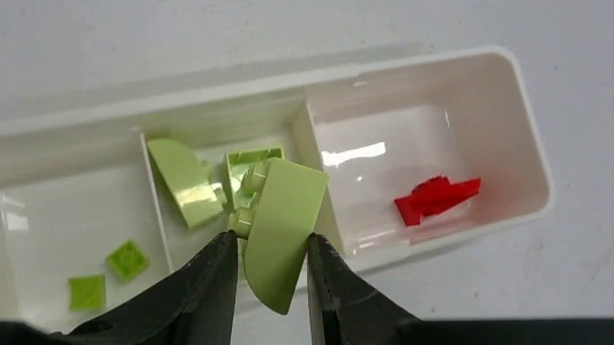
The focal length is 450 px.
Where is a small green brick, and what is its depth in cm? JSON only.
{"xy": [128, 262], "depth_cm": 23.2}
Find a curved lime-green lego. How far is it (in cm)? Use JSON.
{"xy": [283, 216], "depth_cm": 14.0}
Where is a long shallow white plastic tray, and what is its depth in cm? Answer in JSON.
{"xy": [31, 199], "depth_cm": 23.6}
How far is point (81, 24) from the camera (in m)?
0.26
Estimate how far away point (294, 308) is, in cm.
26.3
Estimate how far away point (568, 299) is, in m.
0.31
